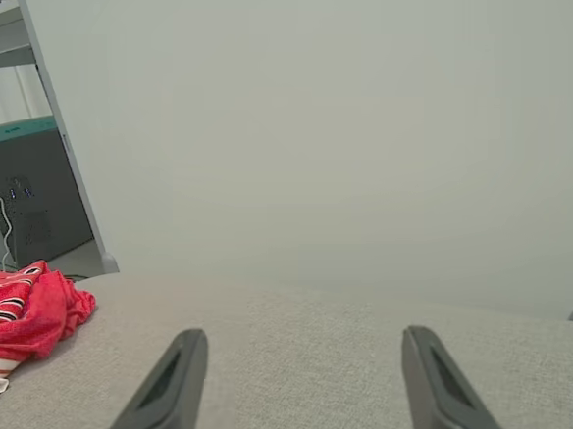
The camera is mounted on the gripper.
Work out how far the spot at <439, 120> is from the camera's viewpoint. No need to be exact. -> 0.63 metres
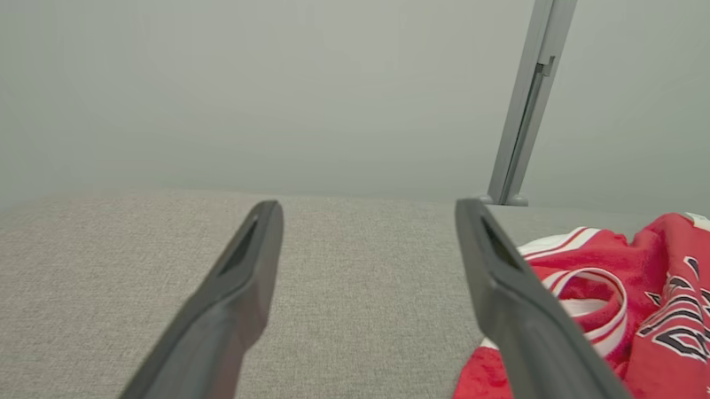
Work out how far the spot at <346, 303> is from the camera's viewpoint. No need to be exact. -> 0.32 metres
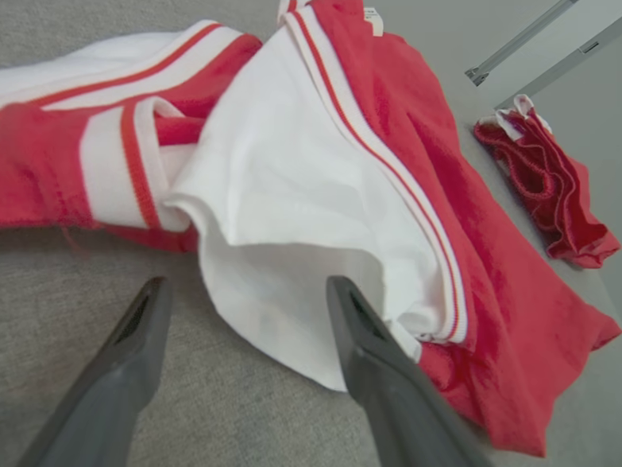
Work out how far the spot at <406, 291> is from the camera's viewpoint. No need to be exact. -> 0.15 metres
